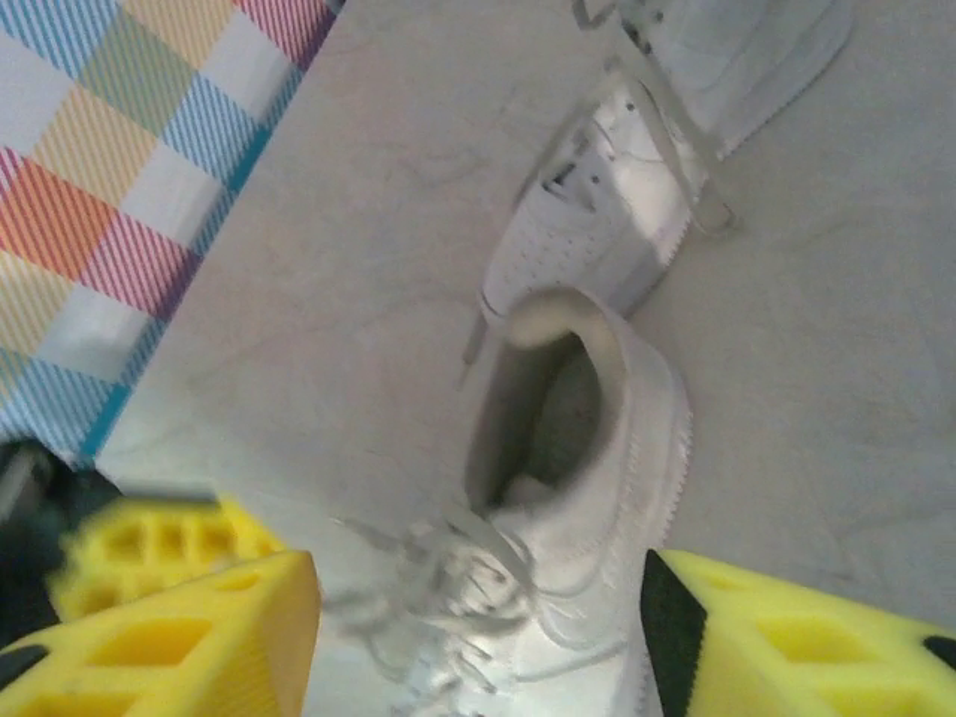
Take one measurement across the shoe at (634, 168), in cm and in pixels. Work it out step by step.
Actual span ≈ 11.2 cm
Endpoints: (561, 122), (727, 226)
Span in the image = √((727 − 561)² + (226 − 122)²) = 196 px
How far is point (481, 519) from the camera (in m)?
0.228
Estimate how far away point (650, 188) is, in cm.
30.3
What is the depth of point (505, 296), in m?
0.329
